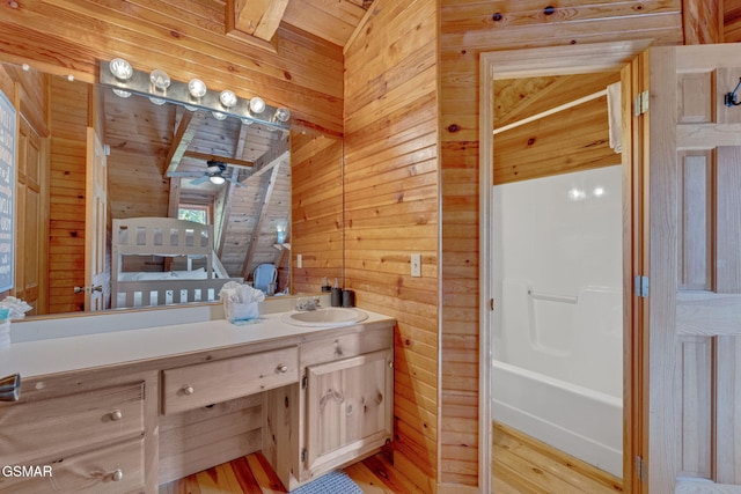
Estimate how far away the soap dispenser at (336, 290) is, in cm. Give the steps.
Opposite edges: (337, 277), (336, 307)
Actual size ≈ 19.2 cm
Size in the image = √((337 - 336)² + (307 - 277)²) = 30 px
Focal length ≈ 320 px
Distance = focal length × actual size / size in the image = 320 × 19.2 / 30 = 204.8 cm
